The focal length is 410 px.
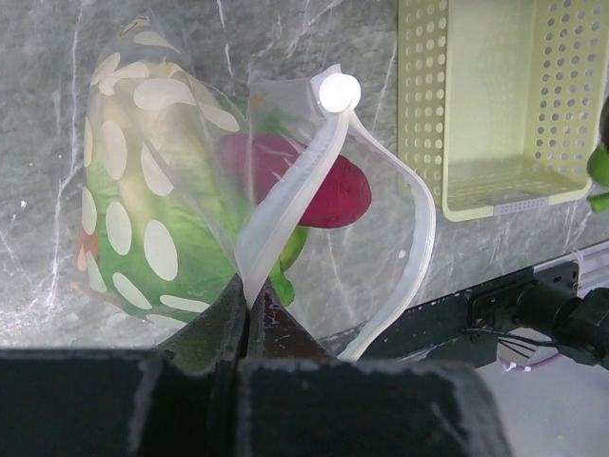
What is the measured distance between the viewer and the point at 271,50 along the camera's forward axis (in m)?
0.380

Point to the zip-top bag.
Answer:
[147,219]

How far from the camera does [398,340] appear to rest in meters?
0.519

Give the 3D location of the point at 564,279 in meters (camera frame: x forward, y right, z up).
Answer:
(0.620, 0.374, -0.074)

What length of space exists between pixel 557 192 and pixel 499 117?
112 millimetres

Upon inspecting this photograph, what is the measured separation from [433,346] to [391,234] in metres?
0.172

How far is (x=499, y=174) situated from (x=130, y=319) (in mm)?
460

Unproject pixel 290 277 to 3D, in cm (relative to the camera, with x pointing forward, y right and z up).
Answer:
(43.8, -1.6, -5.2)

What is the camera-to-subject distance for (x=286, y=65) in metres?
0.389

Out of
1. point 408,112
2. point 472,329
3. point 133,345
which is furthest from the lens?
point 472,329

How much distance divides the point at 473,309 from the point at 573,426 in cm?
37.7

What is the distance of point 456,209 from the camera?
40.7cm

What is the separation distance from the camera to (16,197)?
31.5 centimetres

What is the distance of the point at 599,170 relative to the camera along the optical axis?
0.571 ft

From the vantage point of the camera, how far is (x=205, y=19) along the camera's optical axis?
0.349 meters

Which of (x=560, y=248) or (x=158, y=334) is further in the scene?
(x=560, y=248)

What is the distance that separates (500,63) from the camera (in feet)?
1.621

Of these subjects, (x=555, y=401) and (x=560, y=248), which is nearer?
(x=560, y=248)
